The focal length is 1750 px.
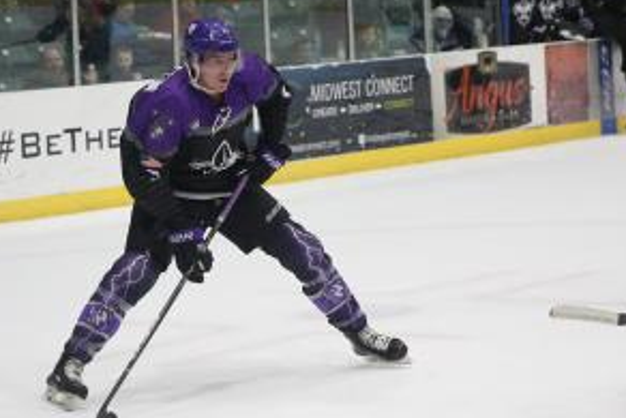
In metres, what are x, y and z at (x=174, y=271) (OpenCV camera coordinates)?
(-0.65, 0.29, 8.26)

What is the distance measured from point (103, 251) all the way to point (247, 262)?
0.91 meters

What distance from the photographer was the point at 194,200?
5739 millimetres

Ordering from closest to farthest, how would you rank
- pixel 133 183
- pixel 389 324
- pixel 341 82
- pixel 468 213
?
pixel 133 183 < pixel 389 324 < pixel 468 213 < pixel 341 82

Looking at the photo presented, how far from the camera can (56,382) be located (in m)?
5.62

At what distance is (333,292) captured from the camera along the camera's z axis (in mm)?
5945

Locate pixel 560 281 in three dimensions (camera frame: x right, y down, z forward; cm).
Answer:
(108, 32, 768)

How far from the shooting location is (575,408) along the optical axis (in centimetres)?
541

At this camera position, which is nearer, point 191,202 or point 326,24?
point 191,202

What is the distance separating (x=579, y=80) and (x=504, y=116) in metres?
0.98

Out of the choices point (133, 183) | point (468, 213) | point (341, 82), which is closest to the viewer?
point (133, 183)

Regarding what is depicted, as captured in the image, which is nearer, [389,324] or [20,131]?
[389,324]

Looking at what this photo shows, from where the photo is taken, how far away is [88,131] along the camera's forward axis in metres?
10.6

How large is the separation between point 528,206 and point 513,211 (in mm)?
185

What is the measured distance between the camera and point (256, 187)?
5798 millimetres

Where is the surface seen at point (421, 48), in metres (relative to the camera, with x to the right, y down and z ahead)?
(0.81, -1.21, 13.20)

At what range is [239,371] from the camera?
6.17 metres

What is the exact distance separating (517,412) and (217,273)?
10.1ft

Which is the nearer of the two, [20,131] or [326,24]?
[20,131]

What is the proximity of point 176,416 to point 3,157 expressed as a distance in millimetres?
4947

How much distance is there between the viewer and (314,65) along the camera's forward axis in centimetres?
1205

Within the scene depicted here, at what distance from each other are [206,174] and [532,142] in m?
7.94

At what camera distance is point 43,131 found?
10.4 meters
